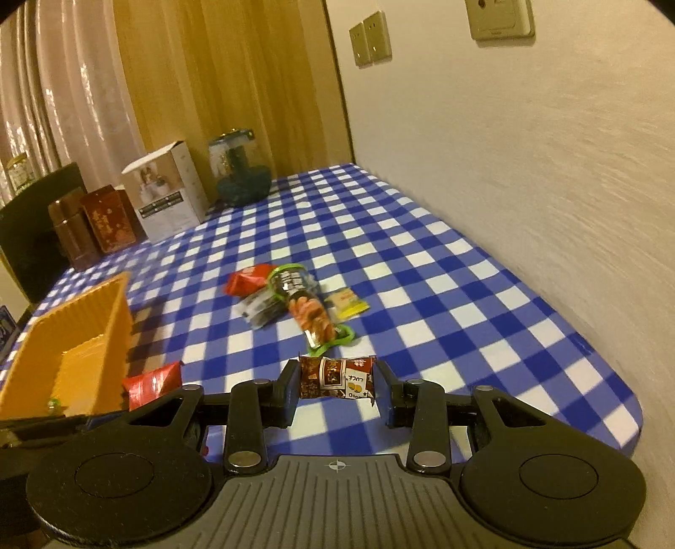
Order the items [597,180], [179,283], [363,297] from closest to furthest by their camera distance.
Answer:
[597,180] < [363,297] < [179,283]

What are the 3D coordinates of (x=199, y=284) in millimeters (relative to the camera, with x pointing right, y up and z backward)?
(-199, 12, -430)

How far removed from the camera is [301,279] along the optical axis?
0.33 meters

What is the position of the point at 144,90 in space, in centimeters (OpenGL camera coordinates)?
(-45.7, 48.2, -53.3)

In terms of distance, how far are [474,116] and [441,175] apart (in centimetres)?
12.6

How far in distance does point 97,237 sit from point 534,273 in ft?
2.83

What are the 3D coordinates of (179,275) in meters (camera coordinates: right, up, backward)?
(-0.254, 0.027, -0.467)

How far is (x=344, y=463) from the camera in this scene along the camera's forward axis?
0.06 metres

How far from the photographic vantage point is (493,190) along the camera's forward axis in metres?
0.30

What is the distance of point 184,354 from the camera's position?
12.32 inches

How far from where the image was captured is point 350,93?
25.02 inches

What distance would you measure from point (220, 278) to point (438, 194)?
0.34 metres

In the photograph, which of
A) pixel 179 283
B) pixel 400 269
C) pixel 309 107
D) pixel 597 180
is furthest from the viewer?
pixel 309 107

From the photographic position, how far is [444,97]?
1.054 feet

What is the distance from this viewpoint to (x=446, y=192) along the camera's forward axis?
16.19 inches

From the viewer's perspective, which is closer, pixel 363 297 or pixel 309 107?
pixel 363 297

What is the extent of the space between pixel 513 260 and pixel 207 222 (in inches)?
23.22

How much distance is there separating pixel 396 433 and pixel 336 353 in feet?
0.32

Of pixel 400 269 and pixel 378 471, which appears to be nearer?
pixel 378 471

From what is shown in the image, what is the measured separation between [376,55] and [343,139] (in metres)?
0.33

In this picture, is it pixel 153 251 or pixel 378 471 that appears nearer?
pixel 378 471

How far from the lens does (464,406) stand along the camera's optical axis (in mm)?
82

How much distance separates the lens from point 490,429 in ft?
0.21
